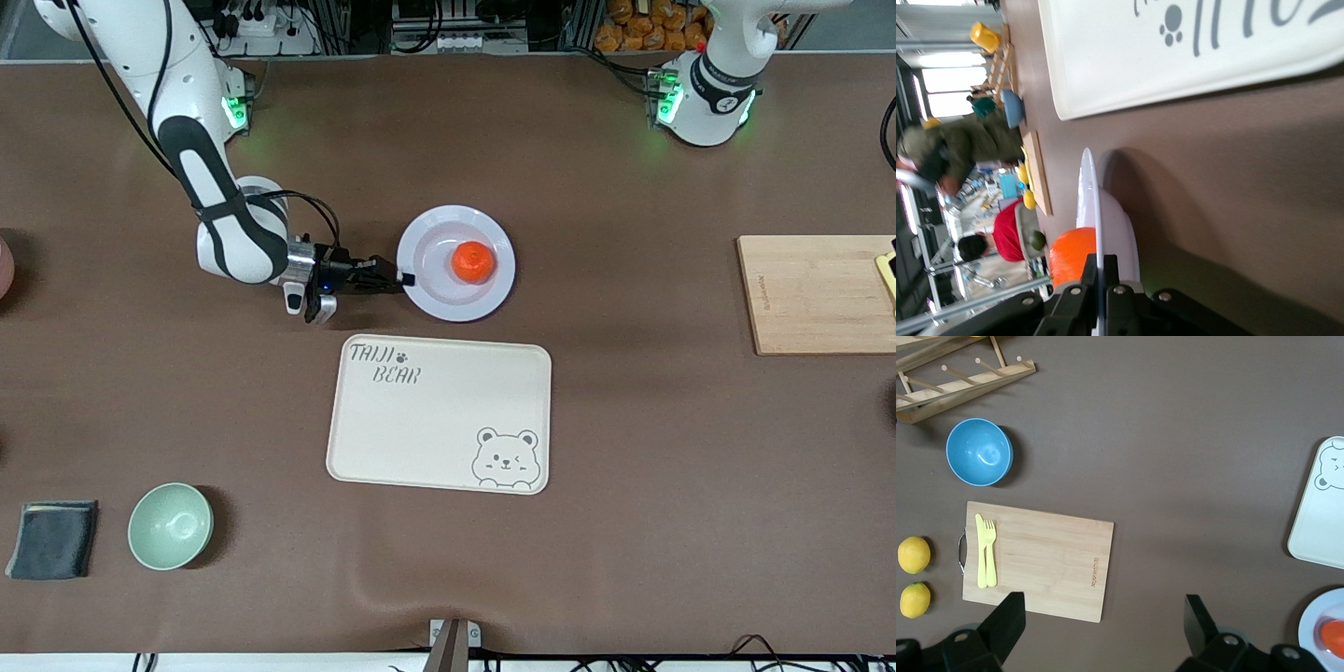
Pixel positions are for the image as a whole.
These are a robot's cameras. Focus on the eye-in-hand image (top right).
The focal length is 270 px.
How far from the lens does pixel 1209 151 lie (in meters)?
0.134

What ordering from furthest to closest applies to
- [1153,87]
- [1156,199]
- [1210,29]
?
[1156,199] → [1153,87] → [1210,29]

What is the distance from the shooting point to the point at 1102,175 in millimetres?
289

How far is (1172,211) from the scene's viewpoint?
0.572 feet

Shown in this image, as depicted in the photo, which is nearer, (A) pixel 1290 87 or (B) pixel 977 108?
(A) pixel 1290 87

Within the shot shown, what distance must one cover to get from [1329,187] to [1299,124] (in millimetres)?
22

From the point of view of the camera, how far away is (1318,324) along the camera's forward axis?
0.097 metres

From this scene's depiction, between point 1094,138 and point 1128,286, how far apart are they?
0.196 meters

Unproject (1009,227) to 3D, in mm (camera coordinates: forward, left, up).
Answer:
(1810, 756, -394)

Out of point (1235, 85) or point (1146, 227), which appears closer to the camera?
point (1235, 85)

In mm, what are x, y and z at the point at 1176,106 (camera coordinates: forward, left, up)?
(151, -30, 35)

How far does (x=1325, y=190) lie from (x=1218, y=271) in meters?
0.074

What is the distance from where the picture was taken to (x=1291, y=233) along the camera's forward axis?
0.101 metres

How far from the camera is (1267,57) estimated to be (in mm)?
95

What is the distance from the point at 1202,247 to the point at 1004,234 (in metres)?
1.894

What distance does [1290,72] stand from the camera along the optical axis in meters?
0.078

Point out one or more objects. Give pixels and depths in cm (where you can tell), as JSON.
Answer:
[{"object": "orange", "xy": [1071, 252], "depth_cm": 19.9}, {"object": "plate", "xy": [1093, 209]}]

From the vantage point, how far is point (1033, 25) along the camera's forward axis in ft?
1.668
